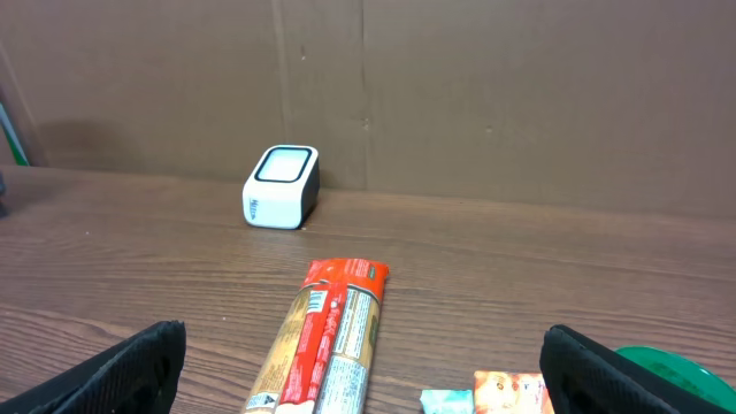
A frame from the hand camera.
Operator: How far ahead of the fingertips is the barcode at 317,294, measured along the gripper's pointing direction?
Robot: 20.2cm along the approach axis.
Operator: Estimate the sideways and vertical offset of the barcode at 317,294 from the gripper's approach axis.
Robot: To center the barcode at 317,294 on the tool axis, the gripper moves 4.3cm left and 14.2cm down.
